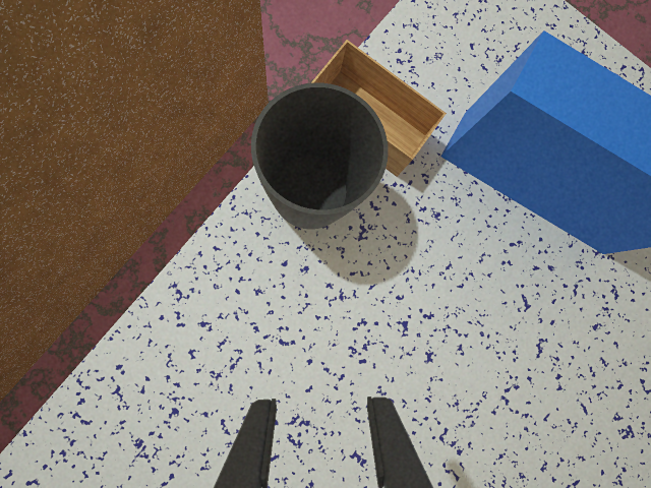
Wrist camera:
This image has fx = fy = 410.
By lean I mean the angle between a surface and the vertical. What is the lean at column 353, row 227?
90 deg

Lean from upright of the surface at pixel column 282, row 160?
7 deg

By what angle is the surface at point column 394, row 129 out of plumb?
90 deg

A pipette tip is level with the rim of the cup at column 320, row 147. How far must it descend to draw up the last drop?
0.102 m

